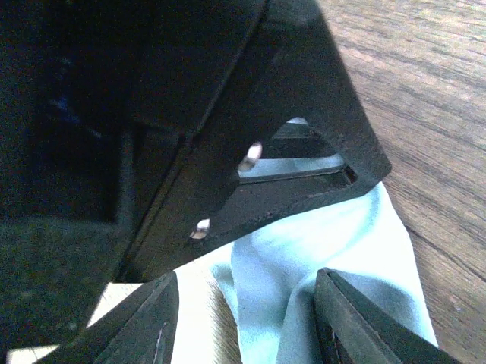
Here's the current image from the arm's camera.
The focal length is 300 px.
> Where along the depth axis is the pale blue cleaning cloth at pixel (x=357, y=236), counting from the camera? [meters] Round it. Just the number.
0.10
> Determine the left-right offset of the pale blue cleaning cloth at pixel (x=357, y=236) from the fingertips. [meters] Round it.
right 0.04
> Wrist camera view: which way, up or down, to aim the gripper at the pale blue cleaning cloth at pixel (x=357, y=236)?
up
